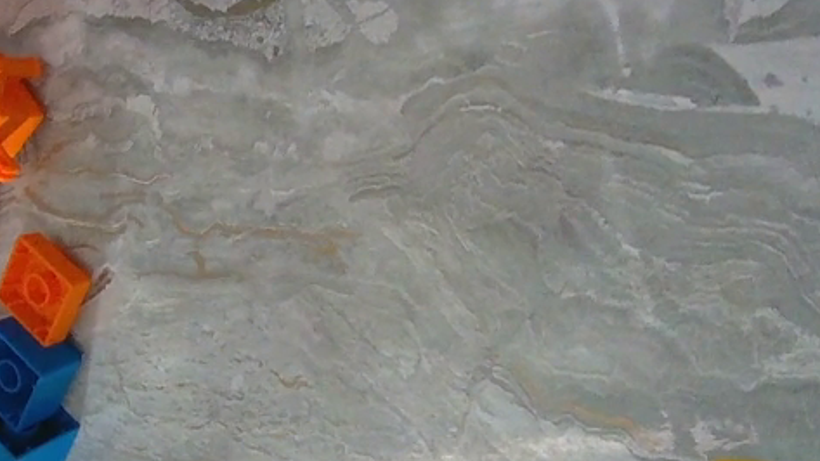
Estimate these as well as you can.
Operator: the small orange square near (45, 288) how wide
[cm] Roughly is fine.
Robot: 3
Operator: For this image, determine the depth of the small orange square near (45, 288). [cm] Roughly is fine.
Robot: 25
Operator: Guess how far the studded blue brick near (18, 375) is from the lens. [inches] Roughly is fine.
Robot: 10
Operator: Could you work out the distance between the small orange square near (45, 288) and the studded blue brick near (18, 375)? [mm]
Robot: 35
